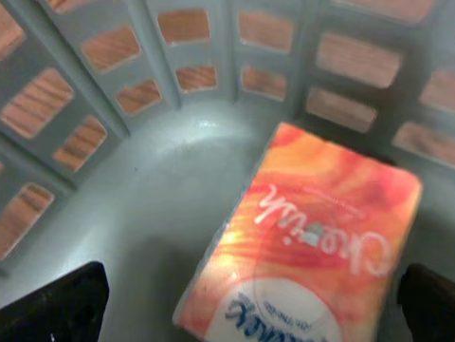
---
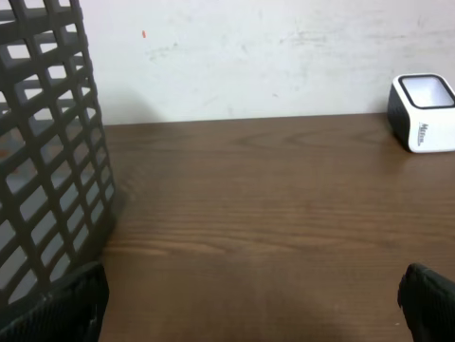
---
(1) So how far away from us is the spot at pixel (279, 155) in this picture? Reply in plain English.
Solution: The estimated depth of the spot at pixel (279, 155) from the camera is 48.1 cm.
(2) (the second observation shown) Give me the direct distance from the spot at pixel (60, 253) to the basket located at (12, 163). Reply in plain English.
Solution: Between the spot at pixel (60, 253) and the basket located at (12, 163), the distance is 9.0 cm.
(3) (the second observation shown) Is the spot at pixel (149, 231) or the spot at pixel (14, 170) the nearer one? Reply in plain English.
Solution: Comparing the spot at pixel (149, 231) and the spot at pixel (14, 170), the smaller distance from the camera belongs to the spot at pixel (14, 170).
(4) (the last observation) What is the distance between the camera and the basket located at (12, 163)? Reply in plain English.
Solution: The z-distance from the camera to the basket located at (12, 163) is 19.3 cm.
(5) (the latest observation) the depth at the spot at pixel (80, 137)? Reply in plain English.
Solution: The spot at pixel (80, 137) sits 26.8 cm from the camera.
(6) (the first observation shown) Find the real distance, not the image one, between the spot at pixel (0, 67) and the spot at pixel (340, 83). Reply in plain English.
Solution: The distance of the spot at pixel (0, 67) from the spot at pixel (340, 83) is about 11.2 cm.
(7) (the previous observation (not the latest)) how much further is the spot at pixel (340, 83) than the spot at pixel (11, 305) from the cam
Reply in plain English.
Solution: Relative to the camera, the spot at pixel (340, 83) is deeper than the spot at pixel (11, 305) by 4.6 cm.
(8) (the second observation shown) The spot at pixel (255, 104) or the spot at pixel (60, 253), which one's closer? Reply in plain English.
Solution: Out of the spot at pixel (60, 253) and the spot at pixel (255, 104), closest to the camera is the spot at pixel (60, 253).
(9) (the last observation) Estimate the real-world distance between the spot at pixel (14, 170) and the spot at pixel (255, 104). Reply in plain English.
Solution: The distance of the spot at pixel (14, 170) from the spot at pixel (255, 104) is about 44.8 cm.
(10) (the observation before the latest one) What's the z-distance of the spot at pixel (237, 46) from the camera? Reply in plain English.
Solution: The depth at the spot at pixel (237, 46) is 12.9 cm.
